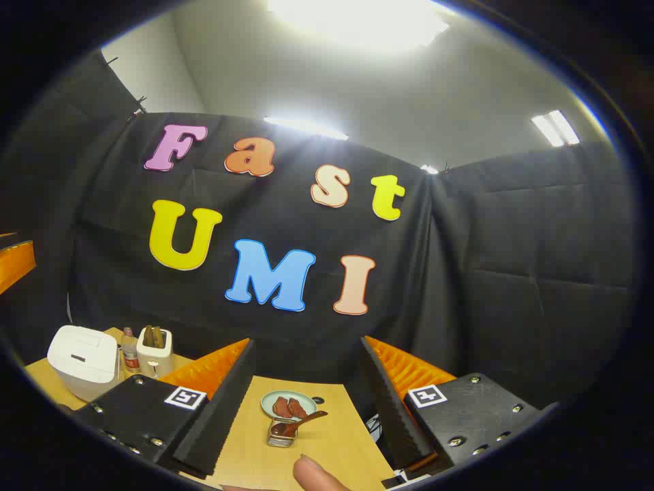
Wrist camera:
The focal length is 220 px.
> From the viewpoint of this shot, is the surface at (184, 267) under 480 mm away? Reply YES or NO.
NO
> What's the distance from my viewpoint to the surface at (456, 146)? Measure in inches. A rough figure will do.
84 in
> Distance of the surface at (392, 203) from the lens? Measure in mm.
1091 mm
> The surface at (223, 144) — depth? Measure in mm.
855 mm
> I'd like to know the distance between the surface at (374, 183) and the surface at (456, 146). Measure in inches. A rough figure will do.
80 in
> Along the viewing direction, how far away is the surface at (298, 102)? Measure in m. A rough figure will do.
2.03 m
